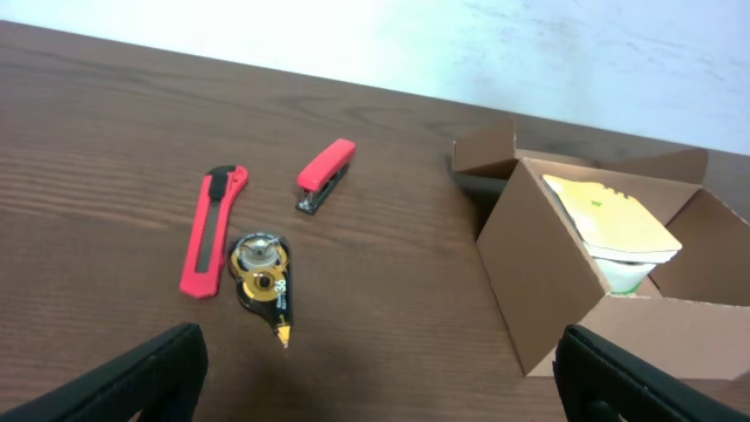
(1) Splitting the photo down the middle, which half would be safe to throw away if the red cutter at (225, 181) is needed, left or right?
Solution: Right.
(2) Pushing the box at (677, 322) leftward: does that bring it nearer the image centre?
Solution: Yes.
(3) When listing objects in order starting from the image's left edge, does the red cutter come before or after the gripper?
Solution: Before.
